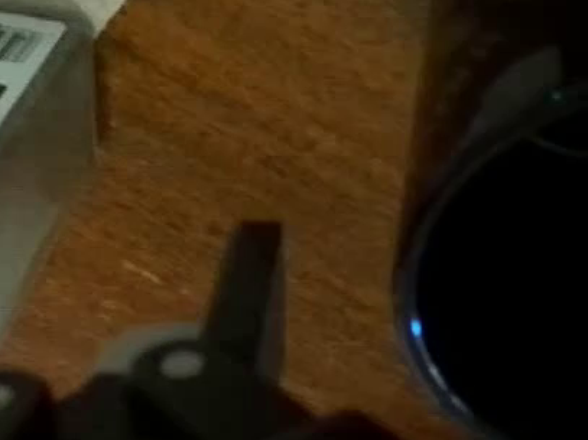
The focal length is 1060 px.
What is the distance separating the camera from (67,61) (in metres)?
0.234

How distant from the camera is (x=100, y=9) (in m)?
0.243

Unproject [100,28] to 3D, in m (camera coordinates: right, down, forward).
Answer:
(-0.045, -0.045, 0.247)

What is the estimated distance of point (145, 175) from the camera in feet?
0.897

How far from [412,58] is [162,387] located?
0.472 feet

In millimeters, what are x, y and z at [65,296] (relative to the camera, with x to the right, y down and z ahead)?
(-63, 21, 304)

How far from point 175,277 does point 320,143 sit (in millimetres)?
63

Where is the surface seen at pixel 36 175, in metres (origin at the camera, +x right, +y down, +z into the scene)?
(-0.053, -0.010, 0.223)

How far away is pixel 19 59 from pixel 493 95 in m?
0.121

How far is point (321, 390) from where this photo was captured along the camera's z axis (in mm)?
314

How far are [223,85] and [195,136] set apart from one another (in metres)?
0.017

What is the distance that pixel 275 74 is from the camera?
0.814ft

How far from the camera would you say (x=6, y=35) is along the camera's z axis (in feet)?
0.770

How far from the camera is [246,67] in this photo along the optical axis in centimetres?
24.8

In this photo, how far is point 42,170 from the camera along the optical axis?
0.743 ft

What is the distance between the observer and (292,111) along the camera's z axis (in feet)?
0.833
